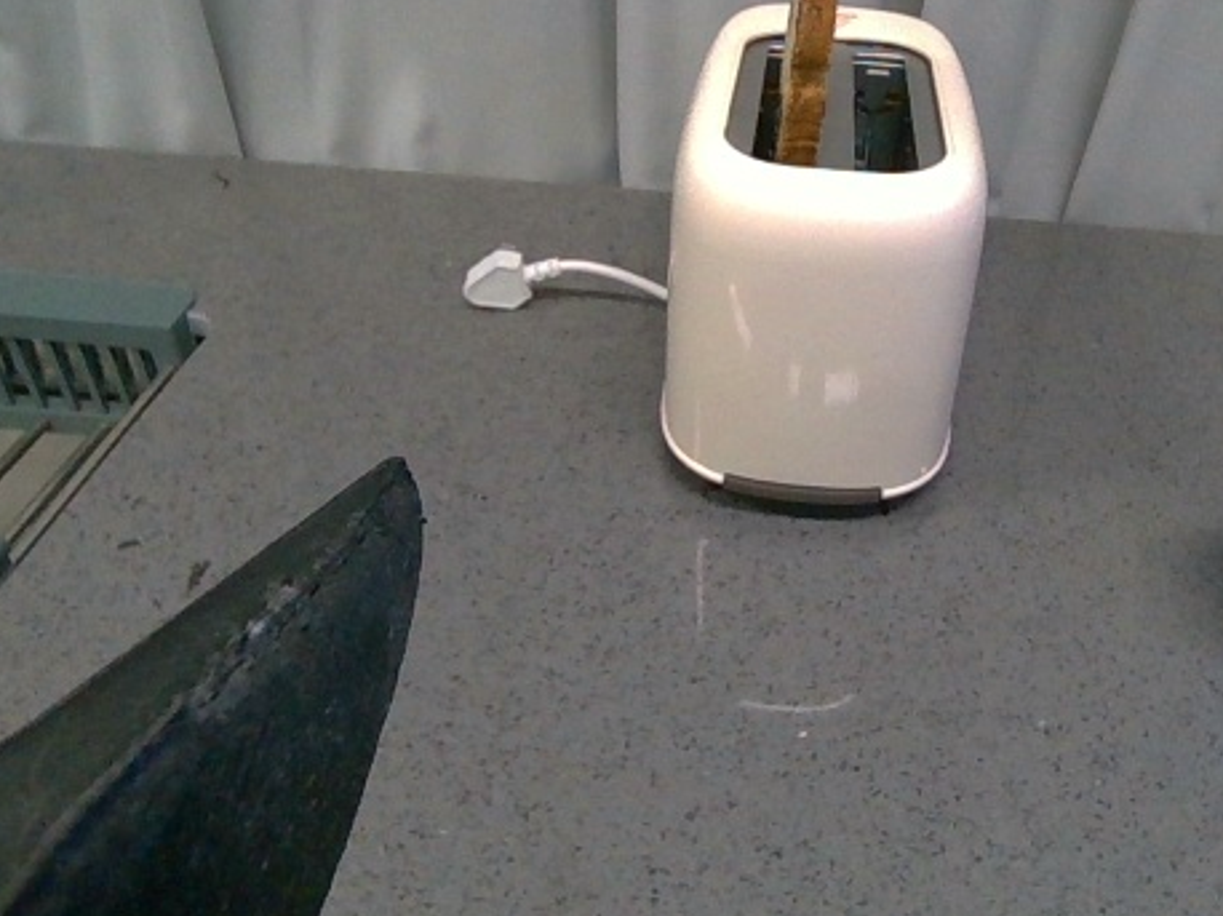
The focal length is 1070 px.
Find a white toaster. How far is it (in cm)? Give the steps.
Pixel: (818, 281)
Endpoints: (672, 241), (975, 269)
Apparent span = sqrt((975 - 672)^2 + (269 - 241)^2) = 304 px
Actual span: about 12.2 cm
Distance from the camera = focal length * actual span / apparent span = 1070 * 12.2 / 304 = 42.9 cm
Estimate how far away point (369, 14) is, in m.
0.703
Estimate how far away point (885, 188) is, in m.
0.404
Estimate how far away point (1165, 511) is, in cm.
50.0
